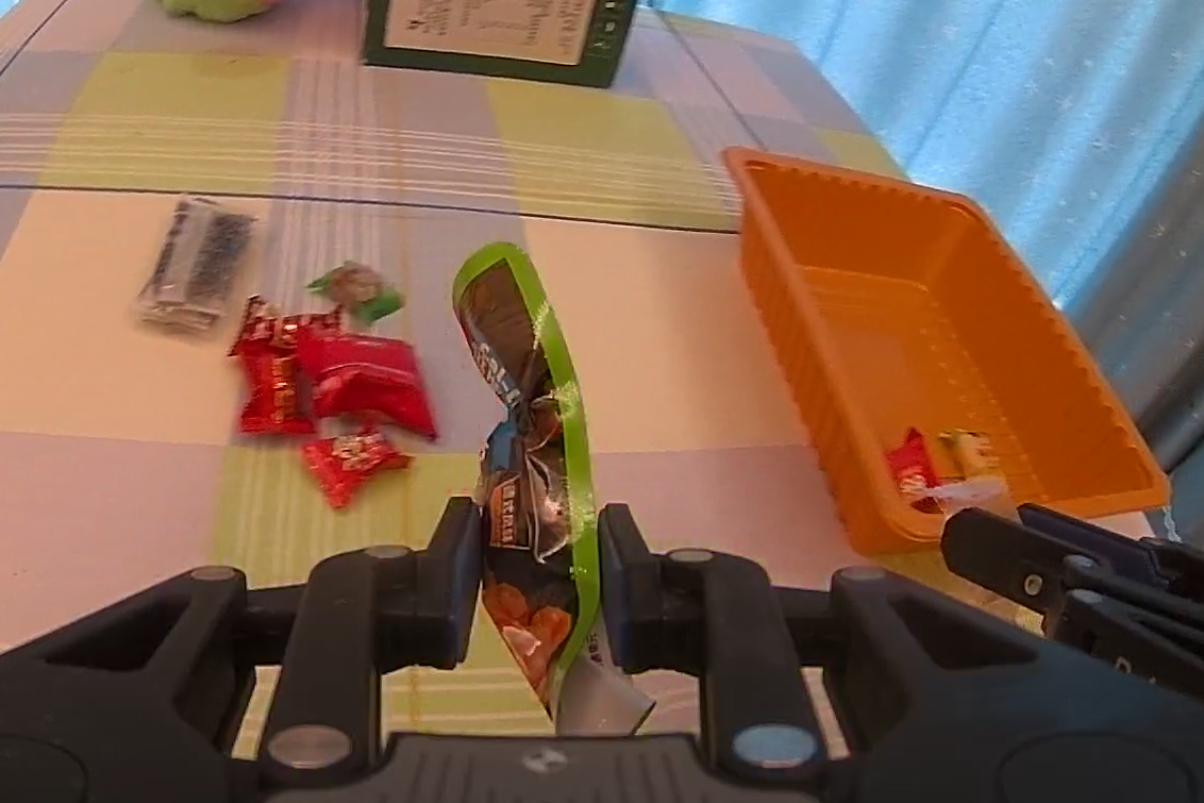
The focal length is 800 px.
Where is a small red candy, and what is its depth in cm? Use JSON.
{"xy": [341, 463], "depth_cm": 30.6}
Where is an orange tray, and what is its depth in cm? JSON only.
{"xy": [891, 295], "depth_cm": 50.8}
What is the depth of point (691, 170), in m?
0.558
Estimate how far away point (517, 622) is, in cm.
13.3
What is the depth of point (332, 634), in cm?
7.9
